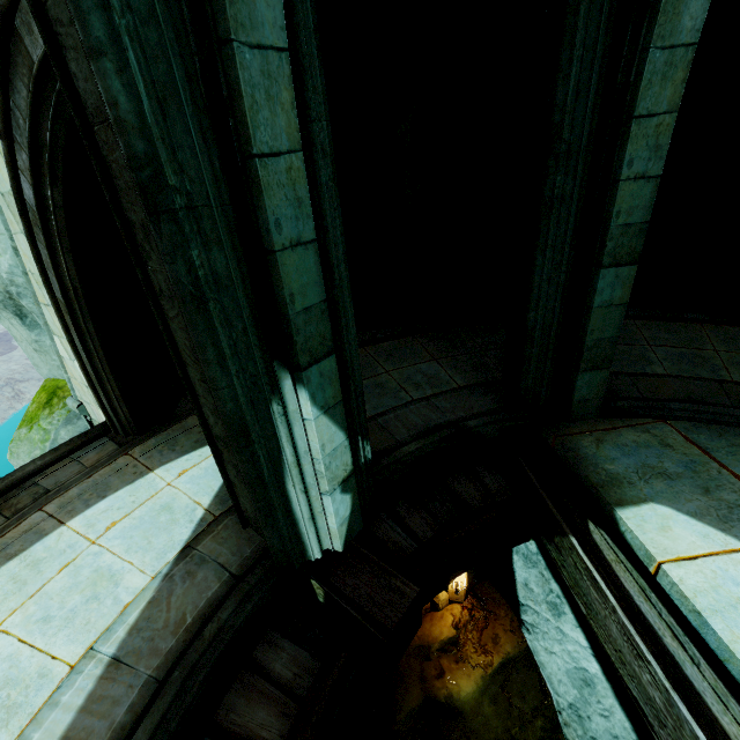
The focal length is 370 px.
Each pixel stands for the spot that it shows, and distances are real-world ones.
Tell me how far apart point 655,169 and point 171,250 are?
3949 mm

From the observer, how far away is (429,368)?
6.03m

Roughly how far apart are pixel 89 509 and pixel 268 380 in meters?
3.29

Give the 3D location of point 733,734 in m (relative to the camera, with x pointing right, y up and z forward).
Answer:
(2.25, -2.25, 2.29)

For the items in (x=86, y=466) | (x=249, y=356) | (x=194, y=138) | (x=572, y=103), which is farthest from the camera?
(x=86, y=466)

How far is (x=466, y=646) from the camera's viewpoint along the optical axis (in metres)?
11.0

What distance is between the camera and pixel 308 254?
2256 mm

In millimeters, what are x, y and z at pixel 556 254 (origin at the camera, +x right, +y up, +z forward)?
(1926, 1187, 3816)

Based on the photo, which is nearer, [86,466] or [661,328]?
[86,466]

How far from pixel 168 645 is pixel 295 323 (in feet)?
8.76

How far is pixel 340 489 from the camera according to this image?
3154 millimetres

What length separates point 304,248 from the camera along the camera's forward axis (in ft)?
7.29

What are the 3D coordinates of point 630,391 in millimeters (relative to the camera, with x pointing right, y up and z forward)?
(3510, -288, 4980)

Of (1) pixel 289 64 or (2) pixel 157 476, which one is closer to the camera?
(1) pixel 289 64

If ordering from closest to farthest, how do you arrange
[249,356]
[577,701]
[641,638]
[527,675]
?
[249,356]
[641,638]
[577,701]
[527,675]

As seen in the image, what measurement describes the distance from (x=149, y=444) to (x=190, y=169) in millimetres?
4305

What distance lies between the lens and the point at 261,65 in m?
1.74

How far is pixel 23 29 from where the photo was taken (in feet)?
6.87

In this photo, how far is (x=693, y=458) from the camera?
13.0 ft

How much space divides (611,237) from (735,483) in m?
2.72

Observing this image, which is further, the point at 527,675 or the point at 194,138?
the point at 527,675

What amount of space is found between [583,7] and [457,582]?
472 inches

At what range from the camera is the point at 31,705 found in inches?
101
